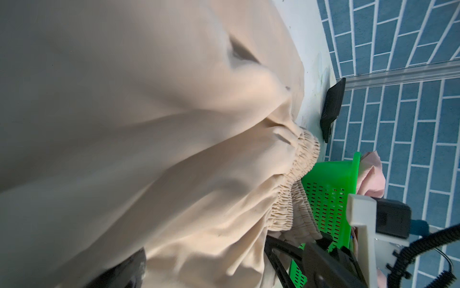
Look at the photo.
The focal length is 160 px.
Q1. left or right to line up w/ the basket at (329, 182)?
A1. Right

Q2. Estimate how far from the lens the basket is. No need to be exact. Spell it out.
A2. Thirty-two centimetres

